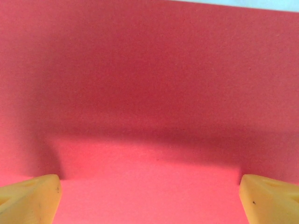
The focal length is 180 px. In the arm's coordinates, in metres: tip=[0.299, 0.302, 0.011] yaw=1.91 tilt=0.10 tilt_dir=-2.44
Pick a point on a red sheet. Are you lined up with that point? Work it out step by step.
Red sheet: pixel (149, 93)
Going straight down, the gripper lands at: (151, 177)
Error right in the picture: about 0.000 m
Error up in the picture: about 0.046 m
Picture right, in the arm's axes = (cos(yaw), sin(yaw)) = (cos(1.91), sin(1.91)) = (-0.333, 0.943)
Picture up, in the arm's axes = (-sin(yaw), cos(yaw)) = (-0.943, -0.333)
Move = error right * picture right + error up * picture up = 0.000 * (-0.333, 0.943) + 0.046 * (-0.943, -0.333) = (-0.043, -0.015) m
New position = tip + move = (0.299, 0.302) + (-0.043, -0.015) = (0.256, 0.287) m
Length of the move = sqrt((-0.043)^2 + (-0.015)^2) = 0.046 m
Lined up (within 0.02 m)? 0.046 >= 0.02, so no
